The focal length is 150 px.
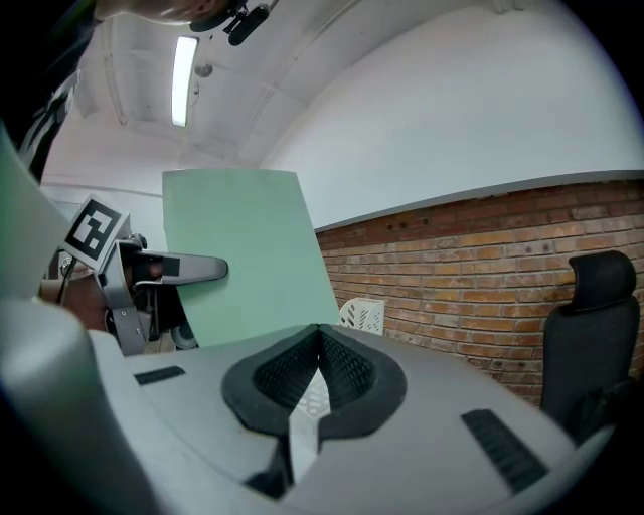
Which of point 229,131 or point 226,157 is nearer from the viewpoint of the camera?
point 229,131

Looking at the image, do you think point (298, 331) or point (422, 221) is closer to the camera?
point (298, 331)

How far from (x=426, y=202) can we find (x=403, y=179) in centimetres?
14.9

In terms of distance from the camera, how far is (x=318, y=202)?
1.07 metres

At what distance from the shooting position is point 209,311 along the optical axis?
5.96 inches

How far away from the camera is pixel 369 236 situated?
88.4 cm

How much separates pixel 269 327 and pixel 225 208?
0.17 m

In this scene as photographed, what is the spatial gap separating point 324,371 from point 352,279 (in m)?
0.88

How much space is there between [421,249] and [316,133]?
1317 millimetres

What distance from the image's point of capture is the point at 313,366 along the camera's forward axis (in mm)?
94

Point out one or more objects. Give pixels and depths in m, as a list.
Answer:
- folder (252, 252): 0.195 m

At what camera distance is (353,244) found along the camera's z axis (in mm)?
970

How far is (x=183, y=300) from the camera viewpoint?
0.14 m

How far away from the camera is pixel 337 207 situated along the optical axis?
0.92 metres

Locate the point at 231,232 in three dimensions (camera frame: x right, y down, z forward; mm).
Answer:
(-120, -27, 184)

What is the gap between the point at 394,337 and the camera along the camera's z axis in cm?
69.1

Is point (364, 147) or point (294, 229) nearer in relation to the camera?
point (294, 229)

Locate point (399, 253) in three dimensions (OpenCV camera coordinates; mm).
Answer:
(401, 5, 734)
